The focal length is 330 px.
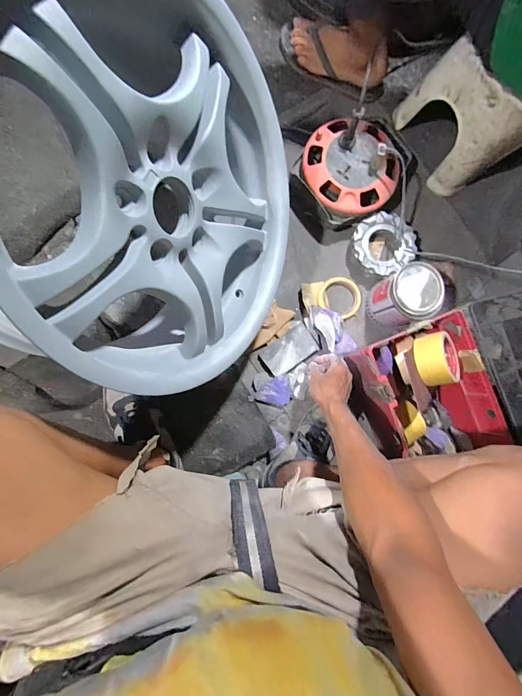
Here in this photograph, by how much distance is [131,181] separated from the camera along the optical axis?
1.180 feet

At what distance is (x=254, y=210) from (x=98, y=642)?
1.864 feet

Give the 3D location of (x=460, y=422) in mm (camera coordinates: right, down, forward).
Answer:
(413, 154, 684)

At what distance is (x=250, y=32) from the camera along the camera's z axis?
74.9 cm

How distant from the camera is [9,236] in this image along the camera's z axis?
0.640 m

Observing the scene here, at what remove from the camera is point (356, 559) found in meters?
0.394

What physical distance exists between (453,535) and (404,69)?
0.946 m

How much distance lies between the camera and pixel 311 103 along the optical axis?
0.757 metres

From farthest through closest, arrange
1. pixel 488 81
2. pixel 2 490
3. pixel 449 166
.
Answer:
pixel 449 166 → pixel 488 81 → pixel 2 490

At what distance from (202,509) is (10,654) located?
0.743 feet

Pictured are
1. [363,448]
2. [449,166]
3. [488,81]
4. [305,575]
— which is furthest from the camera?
[449,166]

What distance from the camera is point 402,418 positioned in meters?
0.644

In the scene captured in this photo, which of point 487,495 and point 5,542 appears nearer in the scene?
point 5,542

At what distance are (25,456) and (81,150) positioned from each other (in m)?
0.299

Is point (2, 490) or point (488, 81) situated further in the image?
point (488, 81)

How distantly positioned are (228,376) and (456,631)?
51.7 cm

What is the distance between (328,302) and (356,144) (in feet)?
1.052

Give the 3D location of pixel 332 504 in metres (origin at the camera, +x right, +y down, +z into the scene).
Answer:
(0.103, 0.225, 0.475)

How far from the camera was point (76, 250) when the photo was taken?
31.7 cm

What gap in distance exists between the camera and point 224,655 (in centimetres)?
21.4

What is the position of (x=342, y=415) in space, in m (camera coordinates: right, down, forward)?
(0.127, 0.106, 0.514)

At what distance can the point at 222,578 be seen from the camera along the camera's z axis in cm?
33.5

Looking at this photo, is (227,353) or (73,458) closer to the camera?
(73,458)
